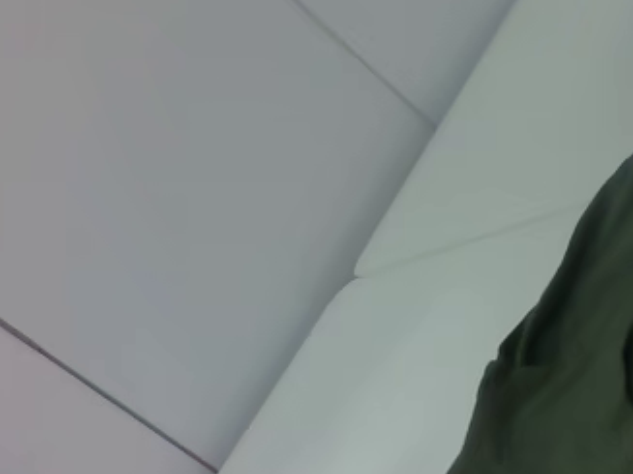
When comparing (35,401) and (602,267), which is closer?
(602,267)

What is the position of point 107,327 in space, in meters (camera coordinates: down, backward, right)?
(0.076, -0.996, -0.171)

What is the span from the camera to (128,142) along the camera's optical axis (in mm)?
1023

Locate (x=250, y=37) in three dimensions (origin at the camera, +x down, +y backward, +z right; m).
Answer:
(-0.180, -1.081, -0.058)

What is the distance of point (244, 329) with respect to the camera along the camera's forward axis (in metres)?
1.042

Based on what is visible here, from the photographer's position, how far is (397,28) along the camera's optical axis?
3.763 feet

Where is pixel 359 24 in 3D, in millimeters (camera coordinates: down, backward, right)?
(-203, -1130, 41)

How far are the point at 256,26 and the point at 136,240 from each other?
0.751 ft

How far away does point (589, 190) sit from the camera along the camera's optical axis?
74.1 cm

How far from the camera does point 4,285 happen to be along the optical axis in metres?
0.968

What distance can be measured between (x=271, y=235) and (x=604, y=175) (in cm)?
40.0

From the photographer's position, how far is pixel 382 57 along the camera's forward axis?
1.136 m

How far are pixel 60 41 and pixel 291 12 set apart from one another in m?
0.212

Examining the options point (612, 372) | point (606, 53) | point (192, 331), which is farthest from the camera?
point (192, 331)

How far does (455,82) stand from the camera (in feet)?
3.828

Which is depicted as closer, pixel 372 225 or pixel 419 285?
pixel 419 285

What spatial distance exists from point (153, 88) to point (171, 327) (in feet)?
0.679

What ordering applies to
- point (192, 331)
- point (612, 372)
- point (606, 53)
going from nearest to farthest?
point (612, 372) → point (606, 53) → point (192, 331)

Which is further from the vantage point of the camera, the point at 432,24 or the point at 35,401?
the point at 432,24

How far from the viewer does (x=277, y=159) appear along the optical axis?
1.077m

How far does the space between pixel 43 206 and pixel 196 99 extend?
0.163 m

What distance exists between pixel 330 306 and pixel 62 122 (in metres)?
0.268

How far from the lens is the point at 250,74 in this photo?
3.533 feet
